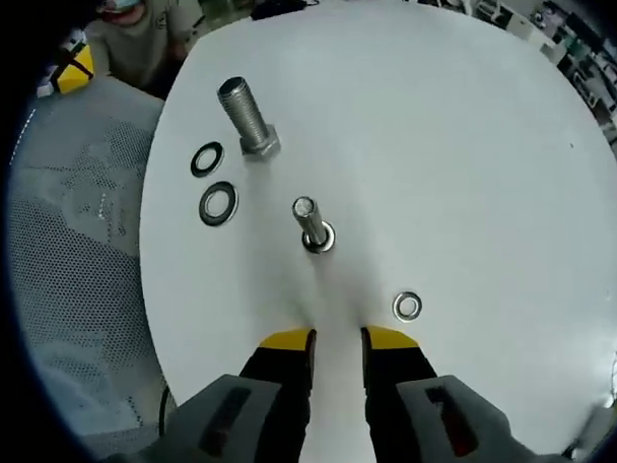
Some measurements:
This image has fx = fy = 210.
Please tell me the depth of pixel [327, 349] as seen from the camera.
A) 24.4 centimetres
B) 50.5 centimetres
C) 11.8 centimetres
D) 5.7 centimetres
C)
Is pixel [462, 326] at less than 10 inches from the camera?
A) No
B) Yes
B)
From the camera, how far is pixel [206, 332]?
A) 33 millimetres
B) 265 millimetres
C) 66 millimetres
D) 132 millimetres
D)
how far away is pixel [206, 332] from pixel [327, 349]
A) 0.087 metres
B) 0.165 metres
A)
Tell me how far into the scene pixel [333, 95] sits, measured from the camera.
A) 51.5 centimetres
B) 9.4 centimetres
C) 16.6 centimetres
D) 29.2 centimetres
C)
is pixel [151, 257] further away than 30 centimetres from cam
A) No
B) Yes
A)
